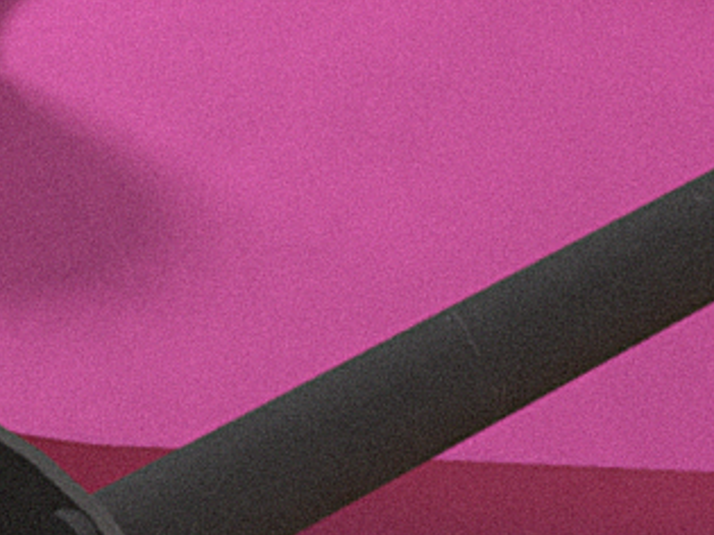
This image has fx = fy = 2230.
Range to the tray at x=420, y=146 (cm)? Around 68.5 centimetres
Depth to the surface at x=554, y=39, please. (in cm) Around 75.4 centimetres
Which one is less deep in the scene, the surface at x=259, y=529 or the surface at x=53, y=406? The surface at x=259, y=529
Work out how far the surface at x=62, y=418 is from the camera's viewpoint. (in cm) Around 55.5 centimetres
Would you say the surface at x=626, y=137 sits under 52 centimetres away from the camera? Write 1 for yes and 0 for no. 0
